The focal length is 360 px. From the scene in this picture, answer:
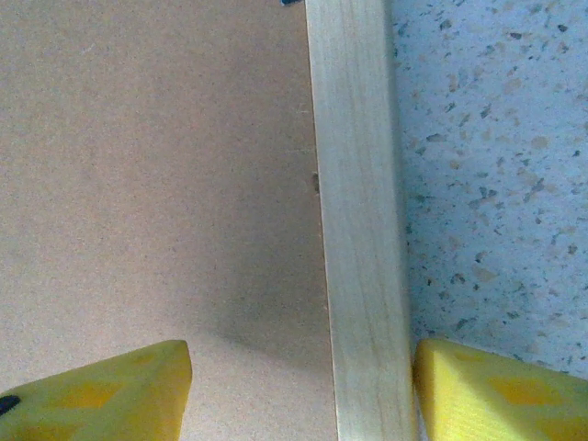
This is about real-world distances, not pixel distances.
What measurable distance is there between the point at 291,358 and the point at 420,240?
56mm

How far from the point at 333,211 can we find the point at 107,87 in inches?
3.75

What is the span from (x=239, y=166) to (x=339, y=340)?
0.063 meters

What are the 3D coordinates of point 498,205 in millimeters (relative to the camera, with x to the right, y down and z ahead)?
(54, -5, 96)

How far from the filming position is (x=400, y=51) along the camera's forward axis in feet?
0.334

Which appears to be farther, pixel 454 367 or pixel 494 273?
pixel 494 273

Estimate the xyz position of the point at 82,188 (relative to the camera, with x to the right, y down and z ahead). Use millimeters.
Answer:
(-79, -13, 133)

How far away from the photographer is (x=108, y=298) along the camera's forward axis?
5.21 inches

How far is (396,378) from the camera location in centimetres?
9.3

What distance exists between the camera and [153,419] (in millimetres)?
72

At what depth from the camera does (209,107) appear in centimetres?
12.0

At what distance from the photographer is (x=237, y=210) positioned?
12.0 centimetres

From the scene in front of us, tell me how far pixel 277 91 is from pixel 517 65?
67 mm

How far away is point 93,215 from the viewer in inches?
5.21

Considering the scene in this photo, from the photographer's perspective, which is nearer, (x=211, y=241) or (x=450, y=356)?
(x=450, y=356)

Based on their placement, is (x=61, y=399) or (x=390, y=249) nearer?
(x=61, y=399)

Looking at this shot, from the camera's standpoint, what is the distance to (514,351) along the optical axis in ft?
0.316

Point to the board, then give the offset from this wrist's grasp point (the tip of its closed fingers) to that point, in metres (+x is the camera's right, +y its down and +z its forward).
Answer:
(155,165), offset (-0.050, -0.055, 0.032)
